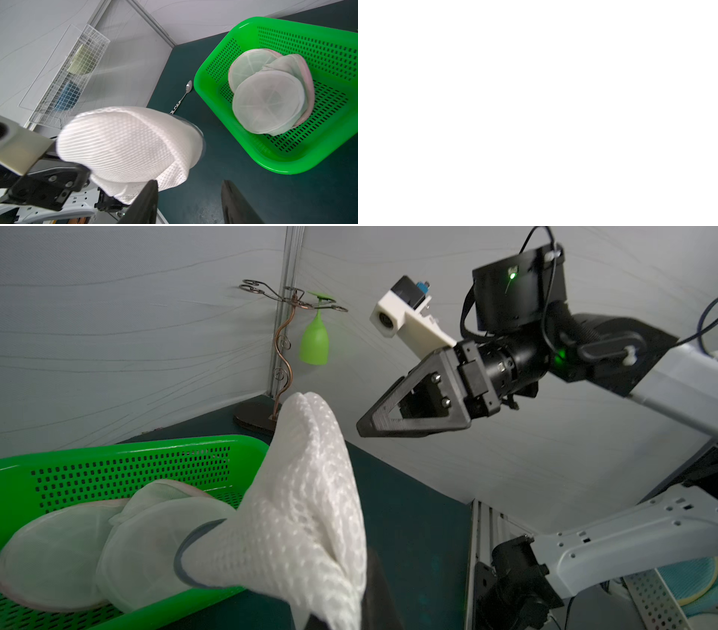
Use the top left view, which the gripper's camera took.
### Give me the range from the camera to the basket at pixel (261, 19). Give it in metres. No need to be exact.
0.36 m.

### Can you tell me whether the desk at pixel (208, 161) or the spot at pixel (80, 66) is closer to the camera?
The desk at pixel (208, 161).

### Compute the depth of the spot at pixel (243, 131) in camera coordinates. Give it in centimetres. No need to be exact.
31 cm.

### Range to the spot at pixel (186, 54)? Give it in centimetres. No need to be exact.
75 cm.

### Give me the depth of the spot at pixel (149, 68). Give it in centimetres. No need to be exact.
82 cm.

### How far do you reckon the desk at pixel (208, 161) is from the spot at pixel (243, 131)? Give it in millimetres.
156 mm.

